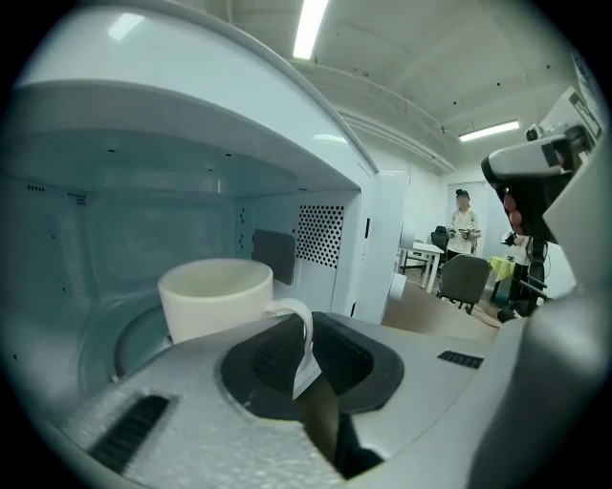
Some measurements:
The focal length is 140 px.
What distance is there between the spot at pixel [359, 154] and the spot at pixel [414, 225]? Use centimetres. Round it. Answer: approx. 371 centimetres
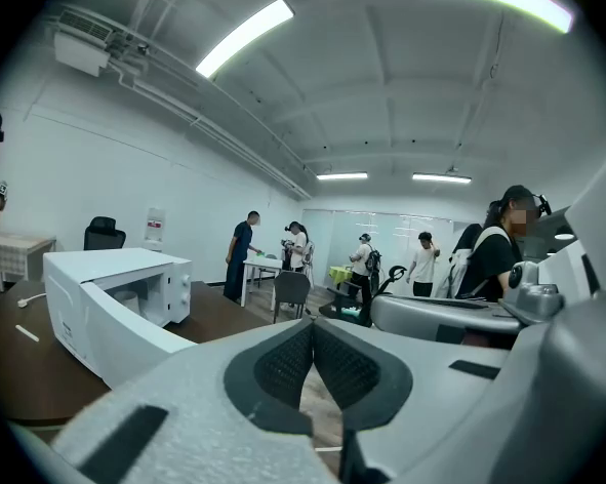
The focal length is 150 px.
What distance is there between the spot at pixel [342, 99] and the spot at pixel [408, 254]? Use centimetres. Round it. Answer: approx. 361 centimetres
